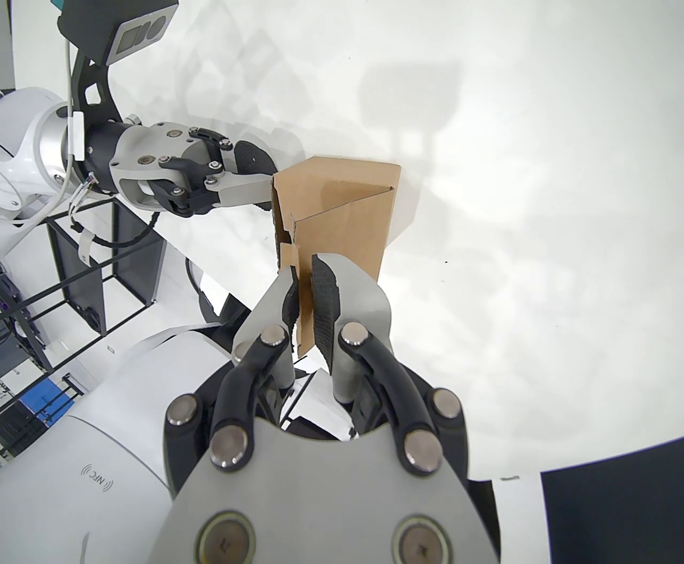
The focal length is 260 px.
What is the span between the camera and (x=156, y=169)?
17.1cm

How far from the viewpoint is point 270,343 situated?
0.083m

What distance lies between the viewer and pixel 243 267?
34.6cm

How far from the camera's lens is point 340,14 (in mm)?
175

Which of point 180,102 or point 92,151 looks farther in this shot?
point 180,102

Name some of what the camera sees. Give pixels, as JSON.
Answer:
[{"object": "carton", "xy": [342, 213]}]

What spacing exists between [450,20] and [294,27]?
11.7 cm

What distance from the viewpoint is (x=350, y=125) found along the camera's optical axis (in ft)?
0.700

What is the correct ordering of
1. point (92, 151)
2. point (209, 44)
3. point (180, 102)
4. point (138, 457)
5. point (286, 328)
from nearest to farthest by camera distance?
point (286, 328), point (92, 151), point (209, 44), point (180, 102), point (138, 457)

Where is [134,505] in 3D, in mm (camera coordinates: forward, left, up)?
(271, 221, -262)

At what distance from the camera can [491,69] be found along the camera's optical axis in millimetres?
158

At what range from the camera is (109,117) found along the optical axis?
0.197 m

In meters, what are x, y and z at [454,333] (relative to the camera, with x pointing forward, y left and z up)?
(0.273, -0.134, -0.063)

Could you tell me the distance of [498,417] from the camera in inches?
12.08

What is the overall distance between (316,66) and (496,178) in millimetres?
168

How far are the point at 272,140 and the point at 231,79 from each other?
64 mm

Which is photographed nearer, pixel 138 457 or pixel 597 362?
pixel 597 362
